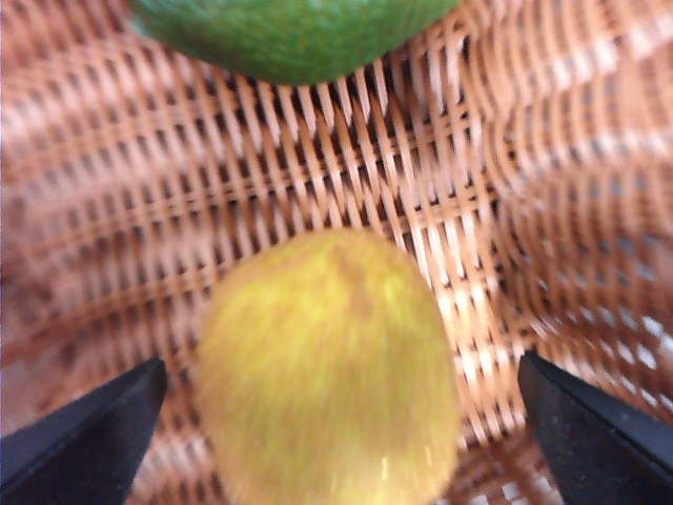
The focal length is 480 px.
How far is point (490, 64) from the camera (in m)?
0.122
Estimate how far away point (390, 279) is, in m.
0.100
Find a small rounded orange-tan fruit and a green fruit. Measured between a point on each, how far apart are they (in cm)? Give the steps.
Small rounded orange-tan fruit: at (332, 369), depth ≈ 9.0 cm
Green fruit: at (289, 32), depth ≈ 9.1 cm
Offset in the image plane ≈ 6.5 cm
Depth offset = 9.1 − 9.0 = 0.1 cm
Distance = √(offset in the image plane² + depth offset²) = √(6.5² + 0.1²) = 6.5 cm
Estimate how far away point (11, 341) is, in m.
0.125
